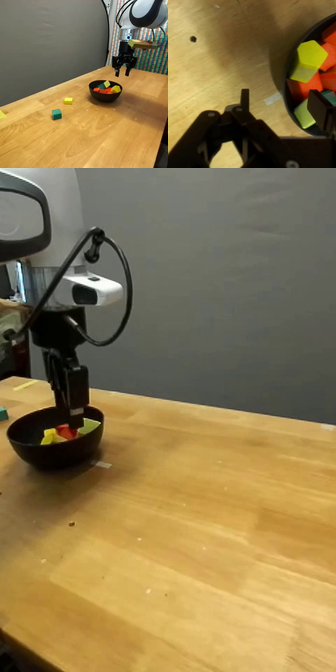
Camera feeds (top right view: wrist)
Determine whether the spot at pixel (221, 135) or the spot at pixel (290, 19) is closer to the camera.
The spot at pixel (221, 135)
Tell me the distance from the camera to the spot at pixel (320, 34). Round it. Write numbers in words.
Twenty-four centimetres
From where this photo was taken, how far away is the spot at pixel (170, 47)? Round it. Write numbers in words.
Twenty-four centimetres
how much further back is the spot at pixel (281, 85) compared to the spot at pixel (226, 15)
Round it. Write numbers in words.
Four centimetres
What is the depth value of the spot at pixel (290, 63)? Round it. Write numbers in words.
Twenty-two centimetres
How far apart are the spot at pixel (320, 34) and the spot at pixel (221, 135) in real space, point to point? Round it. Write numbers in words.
Twenty centimetres
